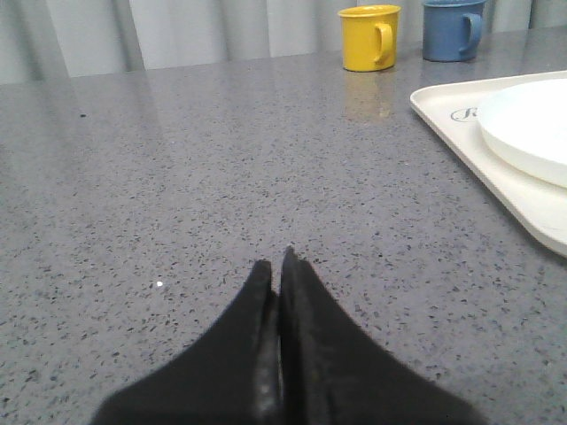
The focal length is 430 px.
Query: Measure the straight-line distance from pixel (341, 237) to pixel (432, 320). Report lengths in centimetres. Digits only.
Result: 7.1
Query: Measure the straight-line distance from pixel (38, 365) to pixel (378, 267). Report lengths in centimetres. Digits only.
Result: 15.7
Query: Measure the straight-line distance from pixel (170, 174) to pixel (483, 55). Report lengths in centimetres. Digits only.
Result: 44.3
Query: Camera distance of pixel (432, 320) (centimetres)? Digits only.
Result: 18.4
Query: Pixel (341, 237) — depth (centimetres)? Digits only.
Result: 24.1
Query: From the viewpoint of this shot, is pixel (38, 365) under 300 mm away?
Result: Yes
